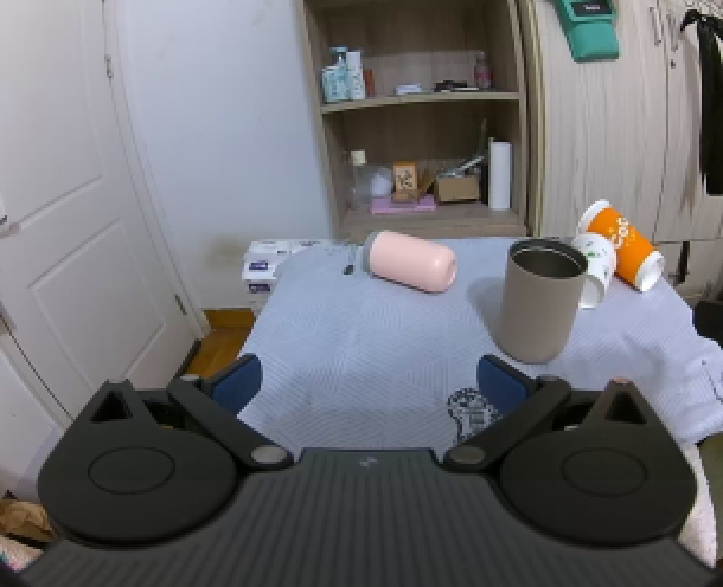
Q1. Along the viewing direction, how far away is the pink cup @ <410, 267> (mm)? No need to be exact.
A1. 403

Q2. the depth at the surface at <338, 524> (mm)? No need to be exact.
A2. 42

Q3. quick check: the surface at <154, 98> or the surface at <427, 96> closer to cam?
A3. surface at <427, 96>

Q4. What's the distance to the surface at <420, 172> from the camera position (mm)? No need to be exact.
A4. 994

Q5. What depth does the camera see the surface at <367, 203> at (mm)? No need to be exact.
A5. 948

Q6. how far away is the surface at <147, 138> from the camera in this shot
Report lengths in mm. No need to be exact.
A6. 1061

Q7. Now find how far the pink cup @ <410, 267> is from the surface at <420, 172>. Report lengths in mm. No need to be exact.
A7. 678

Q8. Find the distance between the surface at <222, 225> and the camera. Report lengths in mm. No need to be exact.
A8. 1253

